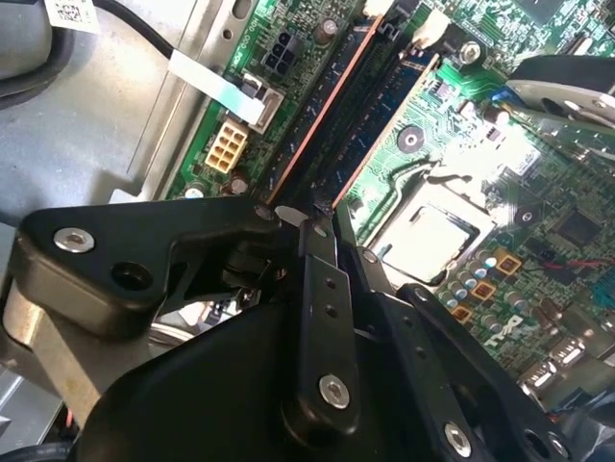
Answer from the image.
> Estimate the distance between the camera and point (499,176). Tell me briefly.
About 0.177 m.
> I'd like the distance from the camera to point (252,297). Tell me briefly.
Roughly 0.114 m from the viewpoint.
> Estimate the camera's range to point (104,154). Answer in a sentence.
It's 0.175 m away.
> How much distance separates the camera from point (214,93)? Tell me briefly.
Somewhere near 0.134 m.
